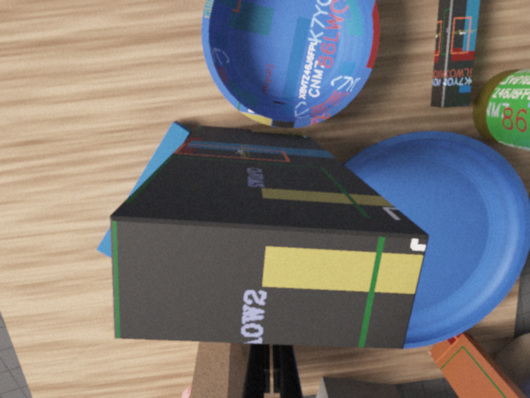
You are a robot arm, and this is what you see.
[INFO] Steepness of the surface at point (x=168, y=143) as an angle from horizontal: 0 degrees
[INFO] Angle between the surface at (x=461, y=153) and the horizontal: 28 degrees
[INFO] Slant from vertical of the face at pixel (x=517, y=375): 0 degrees
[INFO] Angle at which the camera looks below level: 72 degrees
